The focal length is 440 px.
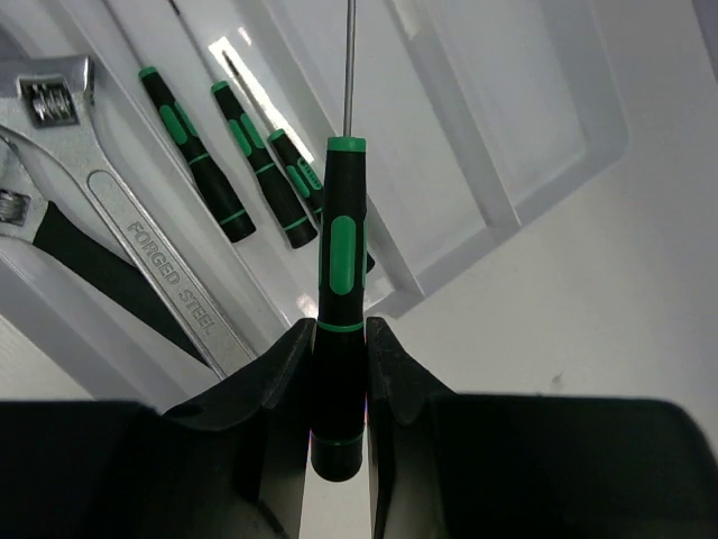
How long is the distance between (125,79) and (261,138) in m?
0.074

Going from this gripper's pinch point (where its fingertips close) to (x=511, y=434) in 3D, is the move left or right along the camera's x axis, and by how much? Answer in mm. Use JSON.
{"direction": "right", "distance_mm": 17}

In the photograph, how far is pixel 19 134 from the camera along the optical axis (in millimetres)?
209

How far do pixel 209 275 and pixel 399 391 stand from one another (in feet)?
0.637

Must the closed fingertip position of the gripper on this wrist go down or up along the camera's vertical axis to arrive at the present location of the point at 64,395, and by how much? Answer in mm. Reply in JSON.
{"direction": "down", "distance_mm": 50}

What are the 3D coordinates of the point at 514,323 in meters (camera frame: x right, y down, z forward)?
(0.124, 0.037, 0.339)

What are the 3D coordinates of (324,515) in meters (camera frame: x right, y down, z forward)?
(-0.022, 0.174, 0.316)

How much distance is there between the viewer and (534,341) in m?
0.349

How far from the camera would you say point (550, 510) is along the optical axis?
29 mm

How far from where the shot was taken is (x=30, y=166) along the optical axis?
0.709 feet

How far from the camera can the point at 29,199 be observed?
215 mm

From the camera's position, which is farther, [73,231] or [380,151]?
[380,151]

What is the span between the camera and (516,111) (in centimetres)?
30.3

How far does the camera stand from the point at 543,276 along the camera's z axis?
0.340 m

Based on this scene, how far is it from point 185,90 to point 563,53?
25.2 centimetres

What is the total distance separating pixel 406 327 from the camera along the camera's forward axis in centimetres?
30.9

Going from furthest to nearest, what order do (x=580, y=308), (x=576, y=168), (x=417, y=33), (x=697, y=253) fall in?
(x=697, y=253) → (x=580, y=308) → (x=576, y=168) → (x=417, y=33)

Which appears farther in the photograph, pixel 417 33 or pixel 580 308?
pixel 580 308

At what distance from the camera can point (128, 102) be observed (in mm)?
223

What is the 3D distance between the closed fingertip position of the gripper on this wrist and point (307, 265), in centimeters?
12.7

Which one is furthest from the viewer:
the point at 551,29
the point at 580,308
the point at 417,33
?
the point at 580,308

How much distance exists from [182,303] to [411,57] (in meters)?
0.202

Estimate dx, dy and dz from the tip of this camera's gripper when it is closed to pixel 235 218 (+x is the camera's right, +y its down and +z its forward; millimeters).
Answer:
(-60, -48, 89)

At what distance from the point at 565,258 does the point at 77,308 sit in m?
0.336

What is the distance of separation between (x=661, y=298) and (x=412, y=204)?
10.44 inches

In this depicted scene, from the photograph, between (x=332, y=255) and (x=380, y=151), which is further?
(x=380, y=151)

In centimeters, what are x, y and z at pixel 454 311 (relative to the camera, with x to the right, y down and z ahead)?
(7.3, 2.5, 31.9)
